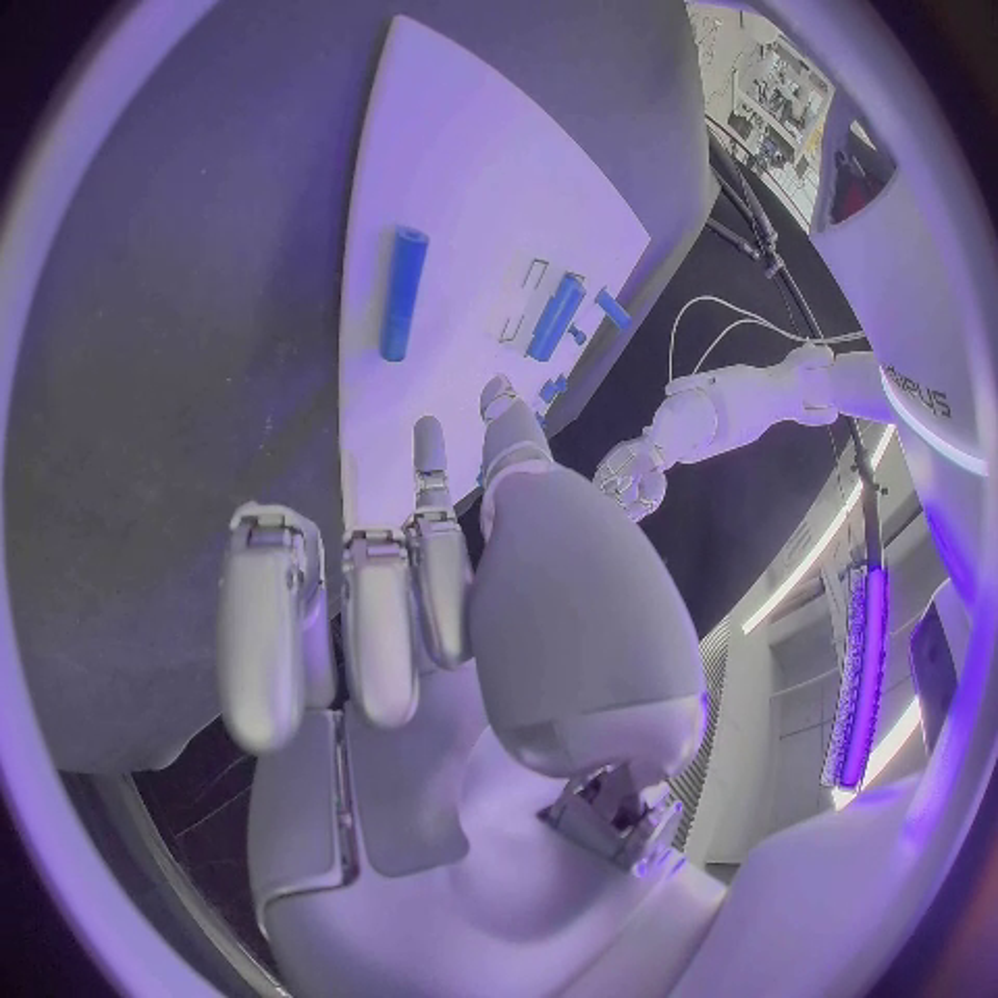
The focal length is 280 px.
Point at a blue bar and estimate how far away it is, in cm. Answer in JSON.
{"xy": [562, 306], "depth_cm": 18.7}
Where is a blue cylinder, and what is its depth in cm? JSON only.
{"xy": [410, 248], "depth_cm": 9.0}
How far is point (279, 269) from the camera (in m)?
0.07
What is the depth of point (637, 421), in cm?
77.6
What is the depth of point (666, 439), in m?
0.40
